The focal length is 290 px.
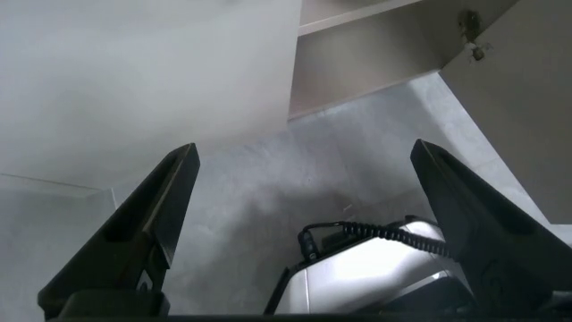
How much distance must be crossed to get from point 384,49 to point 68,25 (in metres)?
0.554

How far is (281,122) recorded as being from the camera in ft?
1.857

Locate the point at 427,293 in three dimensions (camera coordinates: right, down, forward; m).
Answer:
(0.229, 0.208, 0.460)

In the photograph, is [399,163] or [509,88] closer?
[509,88]

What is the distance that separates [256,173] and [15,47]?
1.723 feet

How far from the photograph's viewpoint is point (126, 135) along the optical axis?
0.377 m

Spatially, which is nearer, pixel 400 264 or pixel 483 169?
pixel 400 264

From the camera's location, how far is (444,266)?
0.451m

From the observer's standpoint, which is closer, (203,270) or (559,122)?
(559,122)

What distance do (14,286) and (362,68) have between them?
2.162 ft

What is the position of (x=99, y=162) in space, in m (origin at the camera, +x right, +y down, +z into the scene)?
(-0.274, -0.002, 0.427)

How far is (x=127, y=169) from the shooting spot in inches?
19.84

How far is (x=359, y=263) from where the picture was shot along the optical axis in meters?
0.459

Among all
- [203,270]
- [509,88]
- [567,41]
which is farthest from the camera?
[203,270]

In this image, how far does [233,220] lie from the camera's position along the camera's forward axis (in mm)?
680

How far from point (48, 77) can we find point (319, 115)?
0.574 meters

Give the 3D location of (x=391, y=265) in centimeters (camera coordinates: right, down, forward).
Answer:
(17.0, 16.0, 45.7)

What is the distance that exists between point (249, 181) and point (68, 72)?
0.484 meters

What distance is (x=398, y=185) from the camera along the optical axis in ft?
2.339

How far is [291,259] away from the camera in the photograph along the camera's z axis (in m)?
0.675

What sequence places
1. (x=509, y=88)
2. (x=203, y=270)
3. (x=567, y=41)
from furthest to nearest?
1. (x=203, y=270)
2. (x=509, y=88)
3. (x=567, y=41)

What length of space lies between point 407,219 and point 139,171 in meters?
0.487

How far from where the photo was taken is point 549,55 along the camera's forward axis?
0.402m
